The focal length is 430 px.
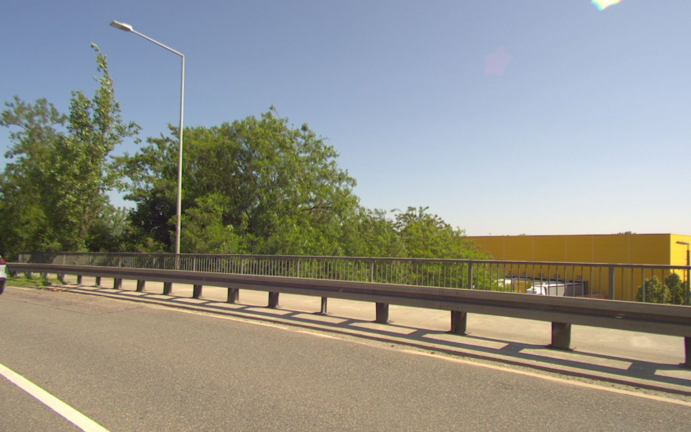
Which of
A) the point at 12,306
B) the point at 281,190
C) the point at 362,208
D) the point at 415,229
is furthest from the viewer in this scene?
the point at 415,229

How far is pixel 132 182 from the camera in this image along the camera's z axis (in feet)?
87.7

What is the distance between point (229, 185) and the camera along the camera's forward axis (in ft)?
76.1

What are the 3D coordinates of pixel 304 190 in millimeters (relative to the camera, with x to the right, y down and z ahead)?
(-1867, -1135, 19526)

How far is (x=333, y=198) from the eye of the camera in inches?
867

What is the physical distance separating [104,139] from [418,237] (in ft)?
65.4

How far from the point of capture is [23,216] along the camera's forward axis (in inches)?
920

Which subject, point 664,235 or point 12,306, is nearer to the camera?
point 12,306

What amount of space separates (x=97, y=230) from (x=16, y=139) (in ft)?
23.9

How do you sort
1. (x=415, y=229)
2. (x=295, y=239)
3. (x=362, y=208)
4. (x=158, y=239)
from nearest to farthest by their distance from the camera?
(x=295, y=239), (x=158, y=239), (x=362, y=208), (x=415, y=229)

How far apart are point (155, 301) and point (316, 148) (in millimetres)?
14335

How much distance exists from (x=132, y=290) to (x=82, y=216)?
456 inches

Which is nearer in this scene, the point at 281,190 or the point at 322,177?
the point at 281,190

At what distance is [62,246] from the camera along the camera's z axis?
23.7 meters

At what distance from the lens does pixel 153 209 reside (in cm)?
2293

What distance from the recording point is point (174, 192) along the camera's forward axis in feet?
63.6

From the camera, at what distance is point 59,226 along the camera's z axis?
20838 mm

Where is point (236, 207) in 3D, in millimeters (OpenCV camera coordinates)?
(-5558, -416, 21713)

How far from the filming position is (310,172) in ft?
74.6

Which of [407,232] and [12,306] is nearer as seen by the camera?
[12,306]

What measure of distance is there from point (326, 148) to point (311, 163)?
2777mm

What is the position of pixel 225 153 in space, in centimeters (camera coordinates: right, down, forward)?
(-556, -281, 1988)

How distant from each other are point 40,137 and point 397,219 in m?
27.8
